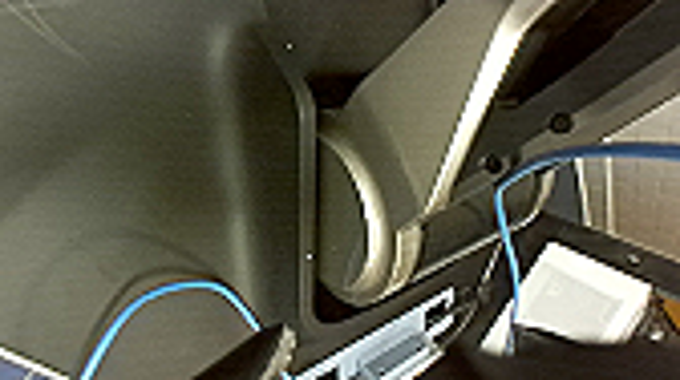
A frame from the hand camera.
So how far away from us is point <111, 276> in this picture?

Approx. 19.4 centimeters

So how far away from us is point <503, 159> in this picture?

Approx. 16.7 centimeters

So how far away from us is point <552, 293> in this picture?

Approx. 85.6 centimeters

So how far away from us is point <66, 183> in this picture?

Approx. 17.4 centimeters

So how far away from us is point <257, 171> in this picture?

Approx. 21.7 centimeters

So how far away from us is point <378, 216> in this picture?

Approx. 19.0 centimeters

